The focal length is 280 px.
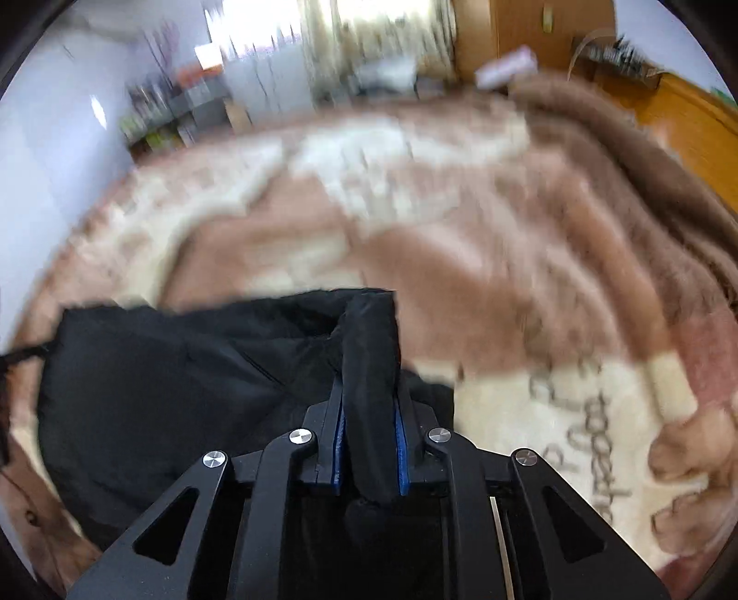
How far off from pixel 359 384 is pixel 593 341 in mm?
263

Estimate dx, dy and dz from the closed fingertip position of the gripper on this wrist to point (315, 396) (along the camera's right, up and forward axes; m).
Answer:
(-0.036, -0.022, 0.059)

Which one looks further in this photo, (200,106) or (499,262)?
(200,106)

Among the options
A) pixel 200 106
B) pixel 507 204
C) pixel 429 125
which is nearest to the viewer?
pixel 507 204

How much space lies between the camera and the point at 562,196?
1.039ft

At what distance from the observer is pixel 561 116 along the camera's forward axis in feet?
1.16

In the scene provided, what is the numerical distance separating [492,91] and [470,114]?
132 mm

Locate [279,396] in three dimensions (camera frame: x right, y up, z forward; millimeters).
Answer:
(-62, -61, 190)

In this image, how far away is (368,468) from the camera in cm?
8.0

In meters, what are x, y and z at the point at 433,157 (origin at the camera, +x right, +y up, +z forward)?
(0.137, 0.313, 0.512)

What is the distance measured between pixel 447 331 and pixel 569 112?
49.2 cm

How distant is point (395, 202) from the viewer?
410 mm

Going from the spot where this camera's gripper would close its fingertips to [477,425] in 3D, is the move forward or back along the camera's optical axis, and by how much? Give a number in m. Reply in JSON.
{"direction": "forward", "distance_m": 0.085}

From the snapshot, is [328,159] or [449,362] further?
[328,159]

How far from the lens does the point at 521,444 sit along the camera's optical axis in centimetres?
19.4

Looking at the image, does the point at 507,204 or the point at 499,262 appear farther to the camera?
the point at 507,204

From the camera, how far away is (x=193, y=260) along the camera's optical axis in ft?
1.35

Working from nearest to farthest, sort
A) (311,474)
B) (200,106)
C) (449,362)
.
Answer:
1. (311,474)
2. (449,362)
3. (200,106)

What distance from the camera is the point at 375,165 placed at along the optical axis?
50.9cm

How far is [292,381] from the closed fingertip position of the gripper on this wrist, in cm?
8.5

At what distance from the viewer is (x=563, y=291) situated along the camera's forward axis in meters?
0.26

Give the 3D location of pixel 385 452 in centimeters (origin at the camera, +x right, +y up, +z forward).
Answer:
(0.6, -4.5, 8.2)

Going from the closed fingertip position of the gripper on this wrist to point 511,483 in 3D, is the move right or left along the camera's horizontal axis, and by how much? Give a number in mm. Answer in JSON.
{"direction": "right", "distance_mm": 38}

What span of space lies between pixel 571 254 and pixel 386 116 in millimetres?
717

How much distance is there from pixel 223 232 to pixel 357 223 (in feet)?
0.78

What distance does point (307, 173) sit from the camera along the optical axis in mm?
536

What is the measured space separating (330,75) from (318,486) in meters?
1.85
